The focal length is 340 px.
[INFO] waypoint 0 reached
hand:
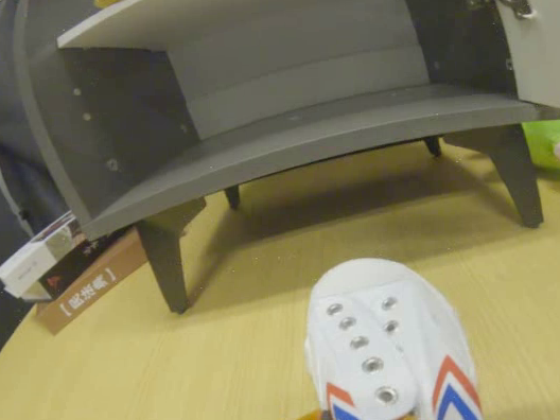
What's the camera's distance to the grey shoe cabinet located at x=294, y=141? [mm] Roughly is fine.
252 mm

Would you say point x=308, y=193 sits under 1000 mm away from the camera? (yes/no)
yes

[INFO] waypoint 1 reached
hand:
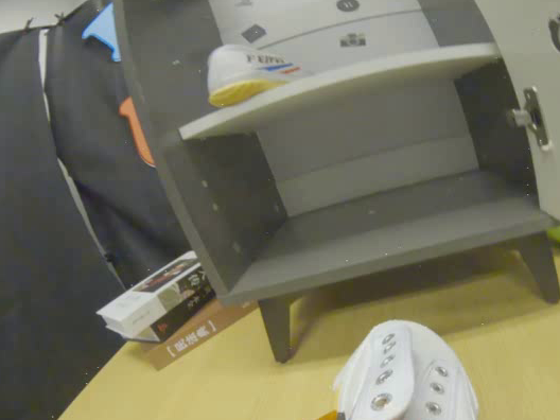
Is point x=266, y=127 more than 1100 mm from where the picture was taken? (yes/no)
no

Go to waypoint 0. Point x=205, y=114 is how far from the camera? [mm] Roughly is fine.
508 mm

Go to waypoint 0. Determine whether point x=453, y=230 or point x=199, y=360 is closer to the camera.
point x=199, y=360

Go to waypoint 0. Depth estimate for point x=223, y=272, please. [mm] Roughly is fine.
392 mm

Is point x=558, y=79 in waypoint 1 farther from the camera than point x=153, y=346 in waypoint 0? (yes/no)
no

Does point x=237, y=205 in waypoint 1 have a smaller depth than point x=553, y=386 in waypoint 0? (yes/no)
no

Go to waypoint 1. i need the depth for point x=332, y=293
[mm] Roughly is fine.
562 mm

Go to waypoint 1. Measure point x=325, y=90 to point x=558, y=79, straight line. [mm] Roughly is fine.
234 mm

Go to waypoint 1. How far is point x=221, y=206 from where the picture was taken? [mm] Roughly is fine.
402 mm

